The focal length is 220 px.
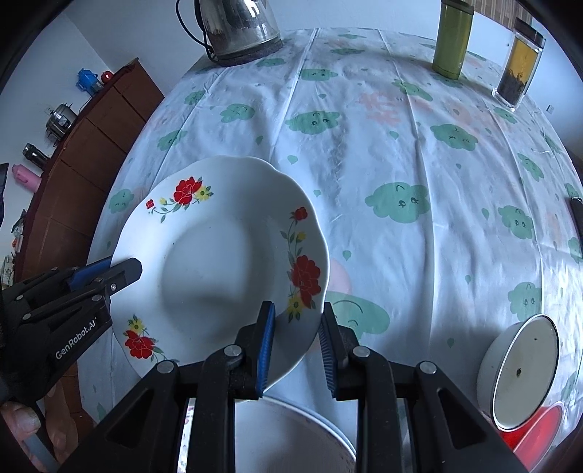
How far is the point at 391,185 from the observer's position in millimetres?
199

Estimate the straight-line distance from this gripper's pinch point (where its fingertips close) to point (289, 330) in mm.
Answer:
16

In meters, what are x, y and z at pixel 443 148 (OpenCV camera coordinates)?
(0.178, -0.121, 0.202)

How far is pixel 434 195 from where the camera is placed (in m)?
0.188

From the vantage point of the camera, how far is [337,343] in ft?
0.270

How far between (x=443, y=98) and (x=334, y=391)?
0.393 meters

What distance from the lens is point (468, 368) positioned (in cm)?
13.4

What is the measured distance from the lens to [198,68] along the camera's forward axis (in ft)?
1.277

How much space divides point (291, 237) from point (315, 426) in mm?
127

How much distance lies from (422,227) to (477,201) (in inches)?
3.36

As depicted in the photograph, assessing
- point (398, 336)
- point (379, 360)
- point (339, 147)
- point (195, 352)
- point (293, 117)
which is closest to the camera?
point (379, 360)

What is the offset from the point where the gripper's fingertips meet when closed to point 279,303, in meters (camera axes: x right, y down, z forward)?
(-0.010, -0.004, 0.003)

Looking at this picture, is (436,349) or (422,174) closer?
(436,349)

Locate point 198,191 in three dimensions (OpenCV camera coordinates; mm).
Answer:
(-77, -47, 164)

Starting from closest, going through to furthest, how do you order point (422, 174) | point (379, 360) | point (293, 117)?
point (379, 360) → point (422, 174) → point (293, 117)

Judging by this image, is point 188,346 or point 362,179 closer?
point 188,346

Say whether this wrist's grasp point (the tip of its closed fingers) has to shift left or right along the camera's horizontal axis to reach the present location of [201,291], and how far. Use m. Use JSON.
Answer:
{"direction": "left", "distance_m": 0.069}

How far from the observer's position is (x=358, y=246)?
0.187 m

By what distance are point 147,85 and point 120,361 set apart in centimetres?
243.3

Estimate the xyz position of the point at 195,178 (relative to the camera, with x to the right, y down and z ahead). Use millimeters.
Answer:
(-79, -58, 161)

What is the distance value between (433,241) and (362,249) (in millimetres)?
69

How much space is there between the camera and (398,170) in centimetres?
20.3

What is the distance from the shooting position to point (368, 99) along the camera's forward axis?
242mm

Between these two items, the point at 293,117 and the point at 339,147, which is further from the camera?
the point at 293,117

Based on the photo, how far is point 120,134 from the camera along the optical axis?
51.47 inches

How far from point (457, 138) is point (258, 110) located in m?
0.271

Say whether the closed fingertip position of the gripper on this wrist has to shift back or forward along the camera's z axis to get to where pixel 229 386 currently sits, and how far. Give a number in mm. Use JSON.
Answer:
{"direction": "back", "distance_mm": 69}
